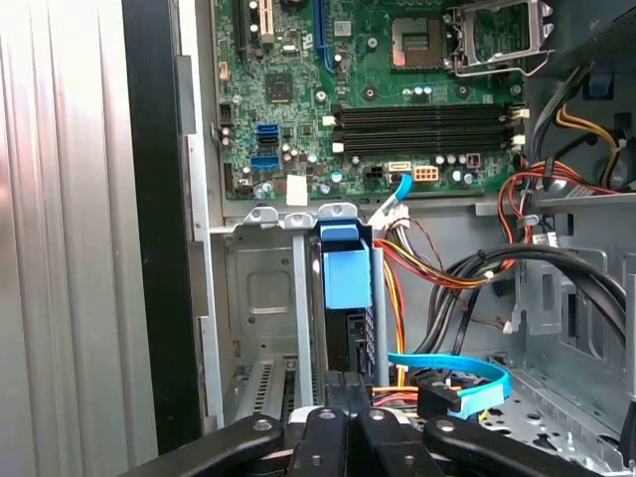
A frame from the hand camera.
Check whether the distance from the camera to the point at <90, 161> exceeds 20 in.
no
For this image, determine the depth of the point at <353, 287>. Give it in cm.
18
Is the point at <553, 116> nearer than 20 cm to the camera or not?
no
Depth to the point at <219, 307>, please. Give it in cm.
30
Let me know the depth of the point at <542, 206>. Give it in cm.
30
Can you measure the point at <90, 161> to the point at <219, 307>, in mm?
172
